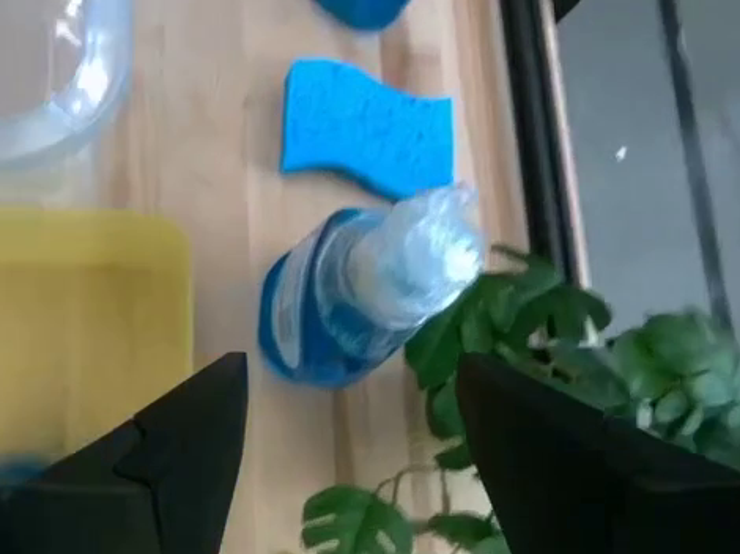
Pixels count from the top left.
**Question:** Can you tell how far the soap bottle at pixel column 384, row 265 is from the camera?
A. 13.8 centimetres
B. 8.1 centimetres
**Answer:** A

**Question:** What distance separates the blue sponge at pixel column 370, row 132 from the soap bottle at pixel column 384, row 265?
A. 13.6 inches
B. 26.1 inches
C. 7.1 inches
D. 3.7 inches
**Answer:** C

